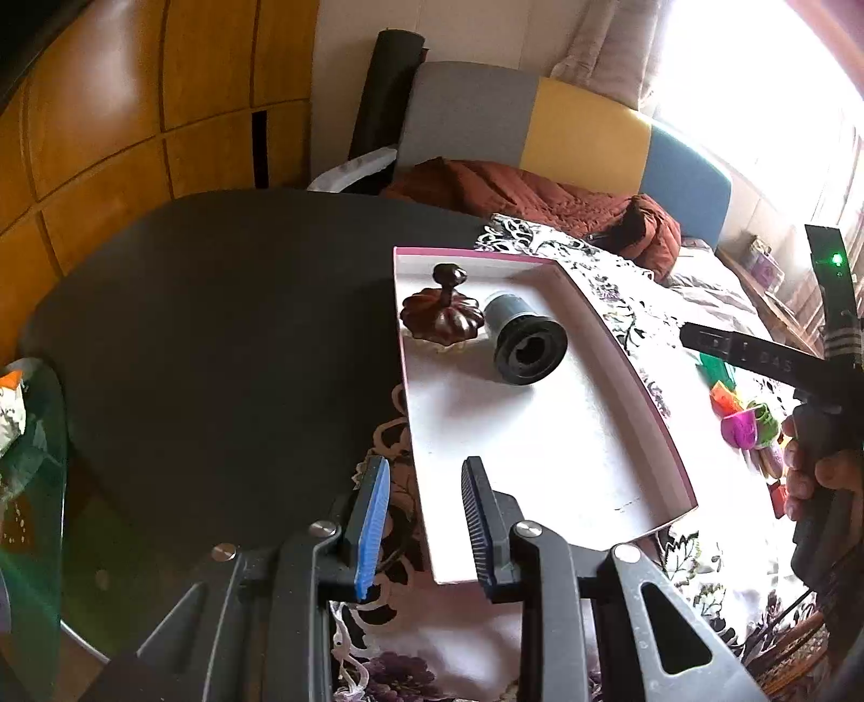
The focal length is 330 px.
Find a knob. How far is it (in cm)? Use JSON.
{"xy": [440, 318], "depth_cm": 23.4}
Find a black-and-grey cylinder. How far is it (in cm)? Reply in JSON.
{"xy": [521, 337], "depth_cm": 22.0}
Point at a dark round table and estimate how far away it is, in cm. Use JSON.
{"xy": [227, 334], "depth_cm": 25.0}
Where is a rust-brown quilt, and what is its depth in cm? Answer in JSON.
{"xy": [540, 199], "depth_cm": 68.1}
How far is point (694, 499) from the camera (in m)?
0.158
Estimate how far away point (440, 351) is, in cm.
25.8
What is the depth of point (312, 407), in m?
0.215
